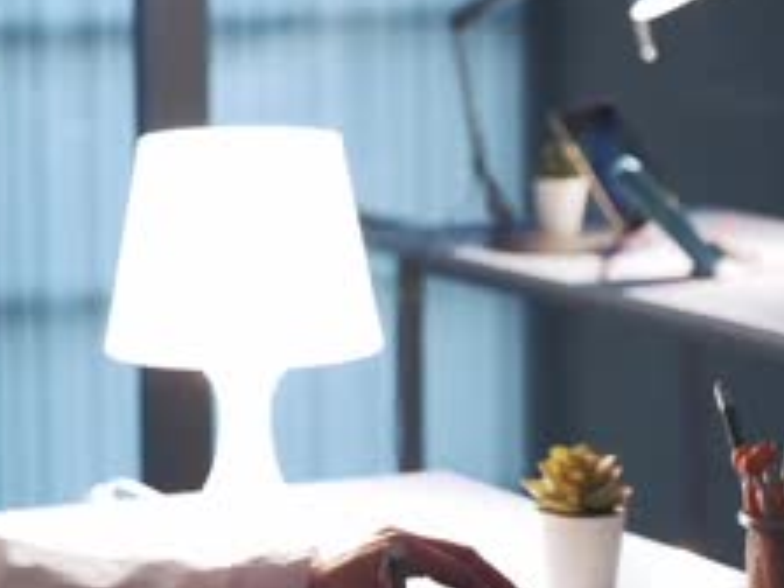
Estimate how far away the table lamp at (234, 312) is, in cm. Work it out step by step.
Opposite edges: (241, 125), (241, 495)
True size: about 32.3 cm
Size in pixels = 495 - 125 = 370 px
Focal length: about 2730 px
Depth = focal length * true size / size in pixels = 2730 * 32.3 / 370 = 238.3 cm
